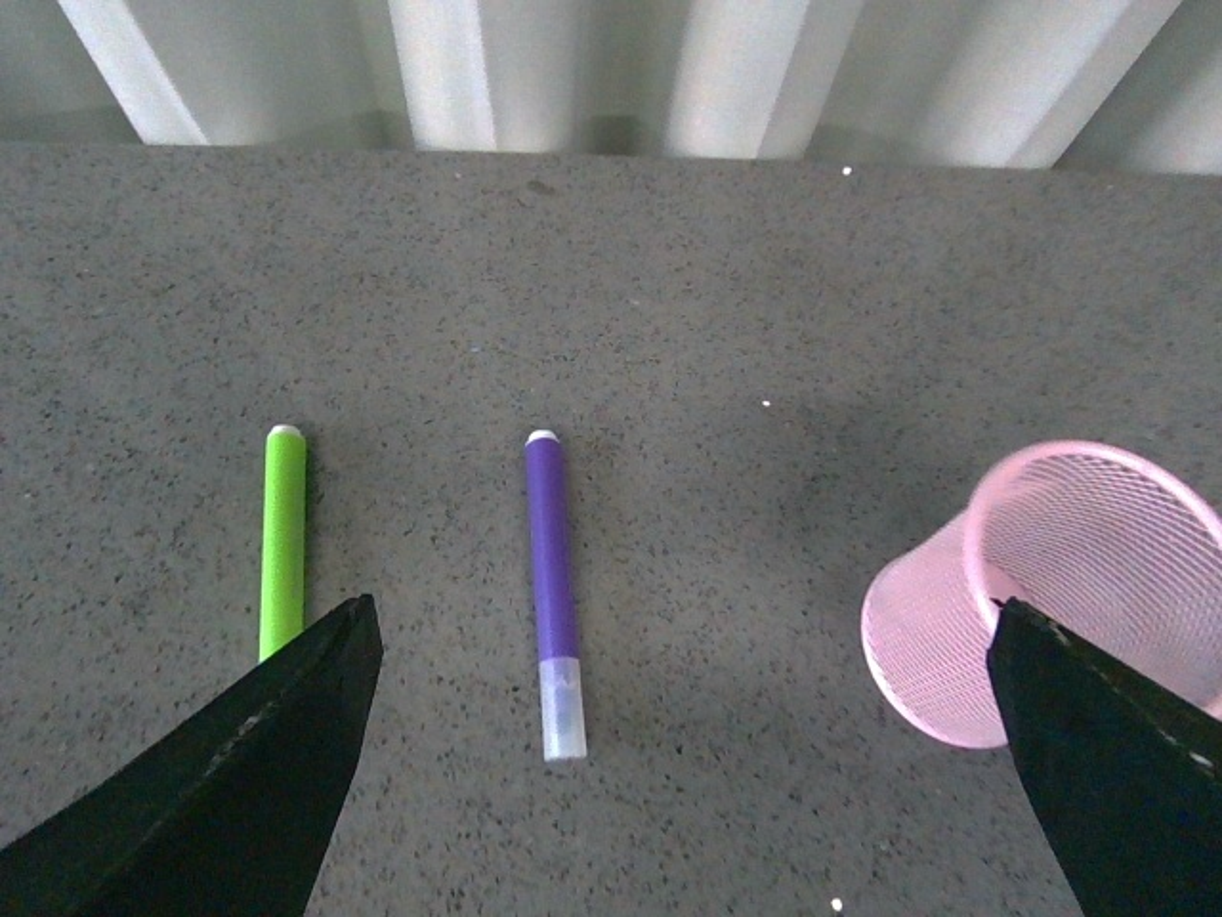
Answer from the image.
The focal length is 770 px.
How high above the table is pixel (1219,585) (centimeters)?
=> approx. 9.5 cm
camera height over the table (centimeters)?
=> approx. 29.6 cm
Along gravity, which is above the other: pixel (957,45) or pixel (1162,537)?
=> pixel (1162,537)
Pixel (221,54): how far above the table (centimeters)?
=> approx. 4.9 cm
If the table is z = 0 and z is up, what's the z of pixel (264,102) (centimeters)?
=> approx. 1.7 cm
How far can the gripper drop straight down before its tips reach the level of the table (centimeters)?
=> approx. 19.7 cm
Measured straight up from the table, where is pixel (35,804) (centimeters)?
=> approx. 0.0 cm
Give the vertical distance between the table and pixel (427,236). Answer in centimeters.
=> approx. 0.0 cm
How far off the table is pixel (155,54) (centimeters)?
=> approx. 5.8 cm
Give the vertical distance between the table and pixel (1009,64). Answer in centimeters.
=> approx. 5.8 cm
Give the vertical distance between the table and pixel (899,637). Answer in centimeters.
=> approx. 3.3 cm
